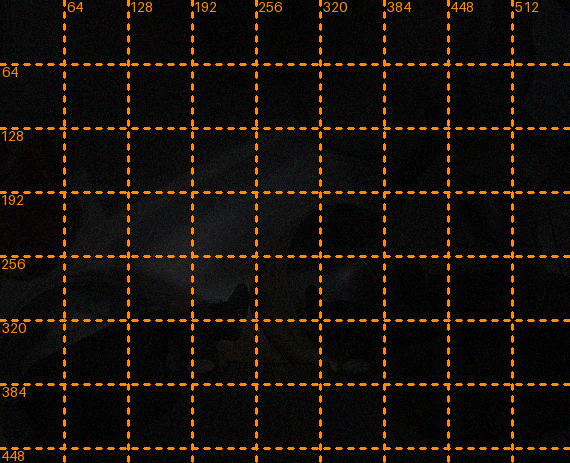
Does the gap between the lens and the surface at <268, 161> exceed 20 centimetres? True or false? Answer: true
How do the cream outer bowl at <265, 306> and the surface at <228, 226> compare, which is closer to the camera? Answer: cream outer bowl at <265, 306>
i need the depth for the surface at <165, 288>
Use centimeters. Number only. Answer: 22.0
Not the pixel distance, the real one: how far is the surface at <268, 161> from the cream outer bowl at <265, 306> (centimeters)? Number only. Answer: 21.5
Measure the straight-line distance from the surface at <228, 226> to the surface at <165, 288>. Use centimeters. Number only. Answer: 9.5
